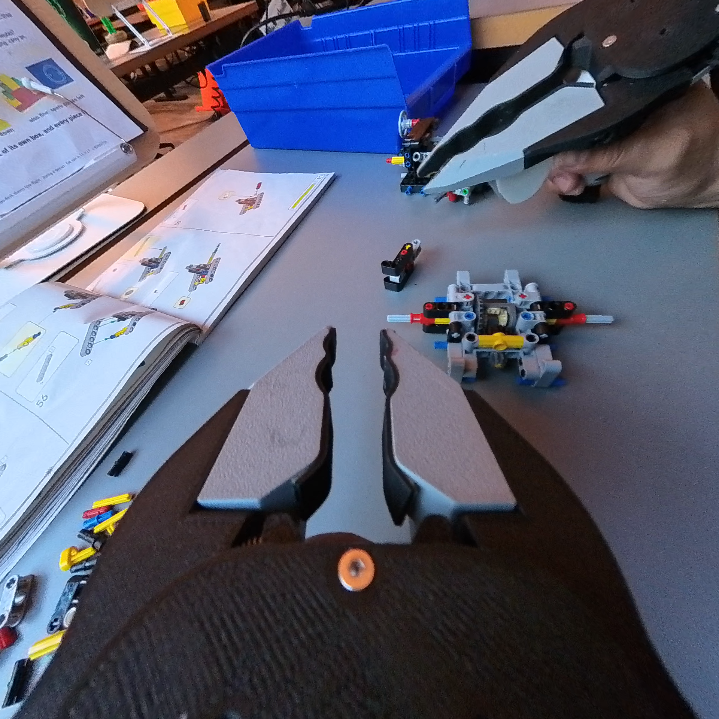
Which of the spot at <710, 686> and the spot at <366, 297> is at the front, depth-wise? The spot at <710, 686>
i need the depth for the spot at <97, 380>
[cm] 22.1 cm
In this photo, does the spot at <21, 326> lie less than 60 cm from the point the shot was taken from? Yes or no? Yes
